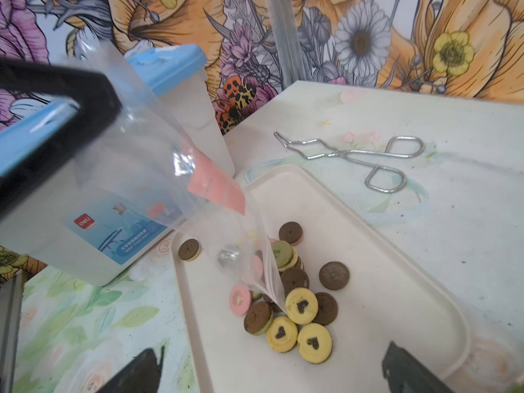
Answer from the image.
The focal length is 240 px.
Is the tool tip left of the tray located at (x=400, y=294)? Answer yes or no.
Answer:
Yes.
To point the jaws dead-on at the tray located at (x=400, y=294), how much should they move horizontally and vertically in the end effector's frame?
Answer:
Right by 11.3 cm, down by 6.3 cm.
